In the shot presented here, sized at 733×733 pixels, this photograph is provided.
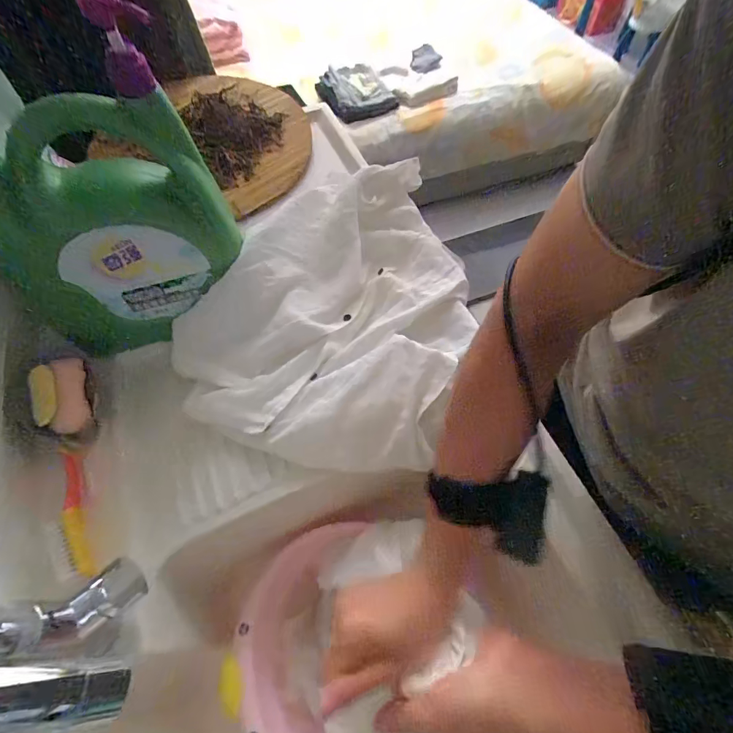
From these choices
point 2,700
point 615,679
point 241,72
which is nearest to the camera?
point 2,700

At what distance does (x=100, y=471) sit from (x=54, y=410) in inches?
3.62

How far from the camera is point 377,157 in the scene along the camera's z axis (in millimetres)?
1746

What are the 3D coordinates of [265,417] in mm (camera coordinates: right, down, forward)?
(-119, 60, 477)

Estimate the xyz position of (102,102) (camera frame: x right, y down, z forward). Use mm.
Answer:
(-232, -232, 354)

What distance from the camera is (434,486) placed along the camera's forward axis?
34.9cm

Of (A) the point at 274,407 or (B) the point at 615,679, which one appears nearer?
(B) the point at 615,679

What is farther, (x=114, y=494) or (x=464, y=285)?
(x=464, y=285)

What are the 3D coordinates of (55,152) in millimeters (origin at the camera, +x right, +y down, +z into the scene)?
(-288, -198, 373)

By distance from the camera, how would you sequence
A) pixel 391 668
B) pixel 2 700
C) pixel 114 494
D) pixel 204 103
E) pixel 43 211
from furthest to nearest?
pixel 204 103, pixel 114 494, pixel 43 211, pixel 391 668, pixel 2 700

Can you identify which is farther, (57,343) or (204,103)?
(204,103)

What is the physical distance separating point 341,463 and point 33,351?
38.6 centimetres

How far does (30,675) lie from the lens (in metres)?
0.139

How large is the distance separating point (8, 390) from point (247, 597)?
368 mm

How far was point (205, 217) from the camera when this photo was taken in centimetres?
45.4

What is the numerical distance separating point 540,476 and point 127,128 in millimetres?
482

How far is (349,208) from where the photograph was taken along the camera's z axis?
22.54 inches

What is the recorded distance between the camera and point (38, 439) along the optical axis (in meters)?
0.454

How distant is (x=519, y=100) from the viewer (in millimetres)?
1804

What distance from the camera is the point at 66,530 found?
0.422 m

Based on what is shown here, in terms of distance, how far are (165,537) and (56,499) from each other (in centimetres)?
12.1

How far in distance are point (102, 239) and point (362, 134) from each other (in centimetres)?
150.4

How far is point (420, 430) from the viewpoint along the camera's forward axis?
18.18 inches
